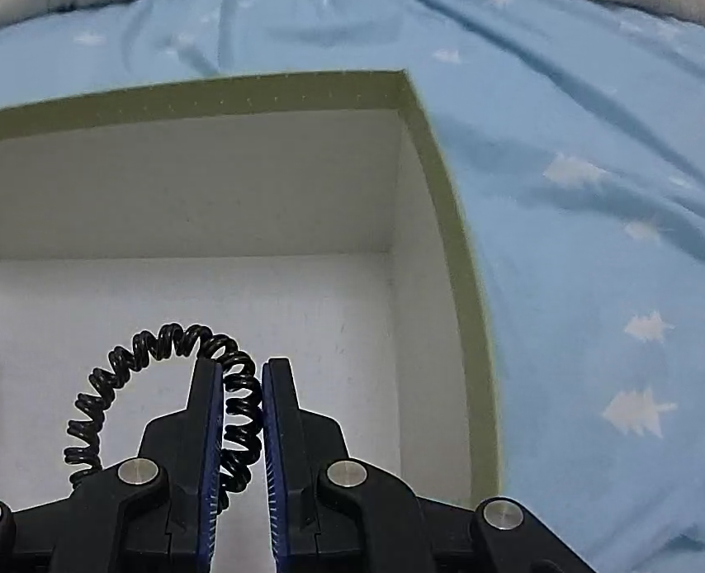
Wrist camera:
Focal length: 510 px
Q: Report the depth value at the surface at column 200, row 249. Answer in a sentence.
A: From the lens, the surface at column 200, row 249 is about 25.5 centimeters away.
Q: Report the depth value at the surface at column 350, row 62. Answer in a sentence.
A: The surface at column 350, row 62 lies at roughly 37.6 centimeters from the camera.
Q: Find out if the surface at column 661, row 387 is farther than 50 centimeters from the camera
A: Nope
Q: Tell me the distance from the camera to the surface at column 33, row 358. Answer in a sentence.
A: The surface at column 33, row 358 sits 22.1 centimeters from the camera.
Q: Of the surface at column 210, row 172 and the surface at column 594, row 219, which lies nearer to the camera? Answer in a sentence.
A: When the surface at column 210, row 172 and the surface at column 594, row 219 are compared by distance to the camera, the closer is the surface at column 210, row 172.
Q: Need depth of the surface at column 47, row 222 from the camera. Answer in a sentence.
A: From the lens, the surface at column 47, row 222 is about 22.8 centimeters away.
